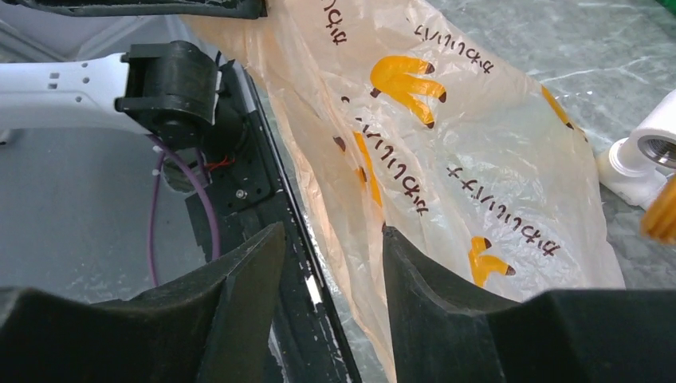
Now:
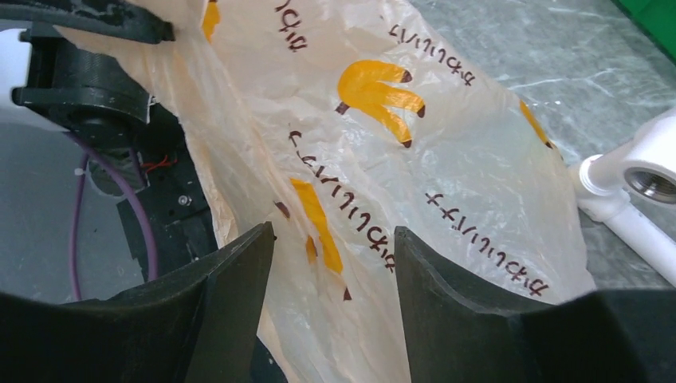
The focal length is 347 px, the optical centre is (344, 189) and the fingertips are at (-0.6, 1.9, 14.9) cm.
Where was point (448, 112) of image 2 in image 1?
[468, 97]
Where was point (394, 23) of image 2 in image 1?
[419, 24]
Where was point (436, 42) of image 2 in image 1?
[456, 37]
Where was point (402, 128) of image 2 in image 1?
[426, 112]
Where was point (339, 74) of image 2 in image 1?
[371, 66]
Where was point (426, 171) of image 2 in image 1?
[447, 149]
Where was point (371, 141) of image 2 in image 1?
[401, 117]
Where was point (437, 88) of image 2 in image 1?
[457, 77]
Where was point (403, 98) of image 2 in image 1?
[427, 87]
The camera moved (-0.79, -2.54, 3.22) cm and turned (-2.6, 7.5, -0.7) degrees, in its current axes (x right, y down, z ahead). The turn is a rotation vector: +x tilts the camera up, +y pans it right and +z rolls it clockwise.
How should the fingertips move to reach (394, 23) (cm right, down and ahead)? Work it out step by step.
Same point in image 1: (419, 24)
Lens distortion: small
Corrected for the turn = (419, 24) rotated by (2.6, -7.5, 0.7) degrees = (376, 8)
Parallax in x = 376 − 394 = -18 px
Pixels from centre = 376 − 344 = 32 px
Depth = (focal length × move right − pixels from centre × move ahead) ÷ parallax = (347 × (-0.79) − 32 × 3.22) ÷ (-18) = (-274.13 − 103.04) ÷ (-18) = -377.17 ÷ (-18) = 21.0 cm
Right of the camera = (x − centre x) × depth ÷ focal length = (394 − 344) × 21.0 ÷ 347 = 3.0 cm
Down from the camera = (y − centre y) × depth ÷ focal length = (23 − 189) × 21.0 ÷ 347 = -10.0 cm
From the fingertips = (right, down, depth) − fingertips = (3.0, -10.0, 21.0) − (-0.6, 1.9, 14.9) = (3.6, -11.9, 6.1) cm
Would closing now pinch that exact spot? no
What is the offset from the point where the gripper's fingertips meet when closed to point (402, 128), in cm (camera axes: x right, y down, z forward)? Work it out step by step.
Same point in image 1: (426, 112)
Lens distortion: small
Corrected for the turn = (426, 112) rotated by (2.6, -7.5, 0.7) degrees = (381, 98)
Parallax in y = 98 − 128 = -30 px
Pixels from centre = 98 − 189 = -91 px
Depth = (focal length × move down − pixels from centre × move ahead) ÷ parallax = (347 × (-2.54) − (-91) × 3.22) ÷ (-30) = (-881.38 − (-293.02)) ÷ (-30) = -588.36 ÷ (-30) = 19.6 cm
Right of the camera = (x − centre x) × depth ÷ focal length = (402 − 344) × 19.6 ÷ 347 = 3.3 cm
Down from the camera = (y − centre y) × depth ÷ focal length = (128 − 189) × 19.6 ÷ 347 = -3.4 cm
From the fingertips = (right, down, depth) − fingertips = (3.3, -3.4, 19.6) − (-0.6, 1.9, 14.9) = (3.9, -5.3, 4.7) cm
Would closing now pinch that exact spot? no
